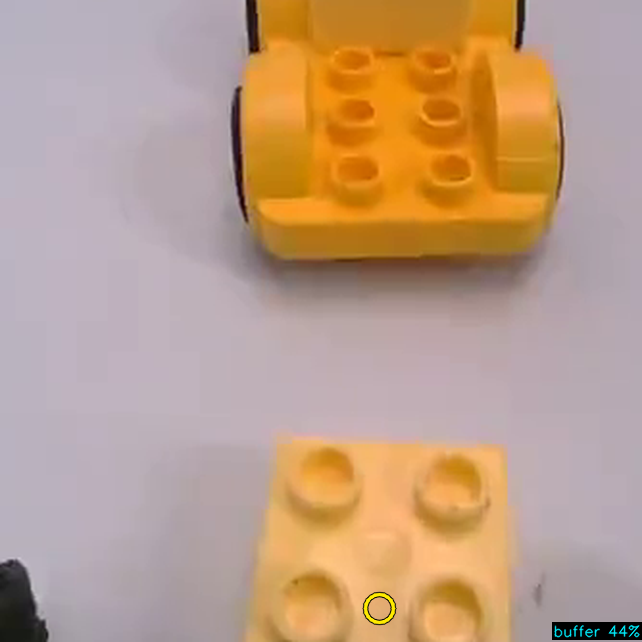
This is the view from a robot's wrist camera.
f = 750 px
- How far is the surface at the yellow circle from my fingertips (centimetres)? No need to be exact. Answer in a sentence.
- It measures 1 cm.
